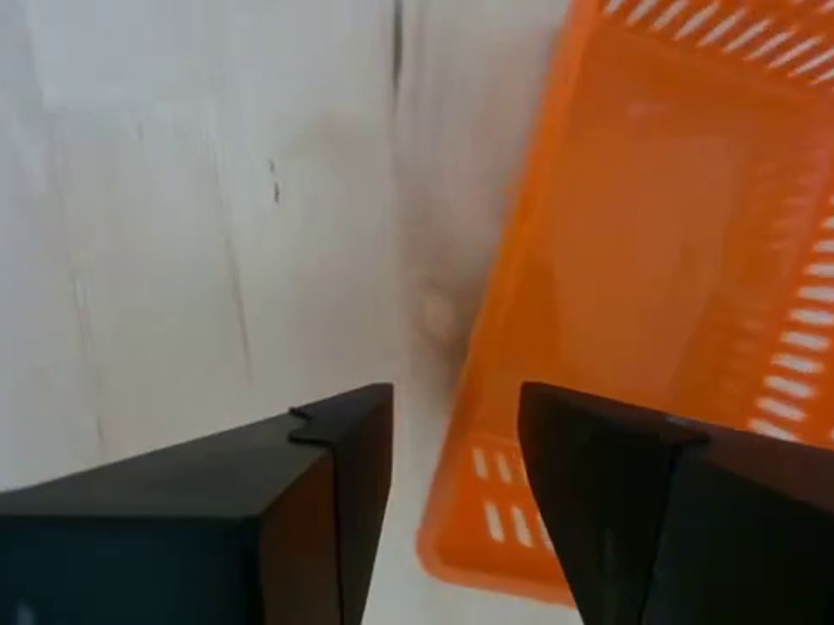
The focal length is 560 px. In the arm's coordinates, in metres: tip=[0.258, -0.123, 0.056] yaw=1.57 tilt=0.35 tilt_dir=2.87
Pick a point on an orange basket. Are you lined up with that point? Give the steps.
Orange basket: at (723, 283)
Going straight down, the gripper lands at: (422, 378)
Offset right in the image ≈ 0.092 m
Offset up in the image ≈ 0.028 m
Image right, in the arm's axes = (cos(yaw), sin(yaw)) = (cos(1.57), sin(1.57)) = (0.001, 1.000)
Image up, in the arm's axes = (-sin(yaw), cos(yaw)) = (-1.000, 0.001)
Move = offset right * image right + offset up * image up = 0.092 * (0.001, 1.000) + 0.028 * (-1.000, 0.001) = (-0.028, 0.092) m
Goal = tip + move = (0.258, -0.123) + (-0.028, 0.092) = (0.230, -0.031) m
Length of the move = sqrt((-0.028)^2 + 0.092^2) = 0.096 m
Lined up (within 0.02 m)? 0.096 >= 0.02, so no
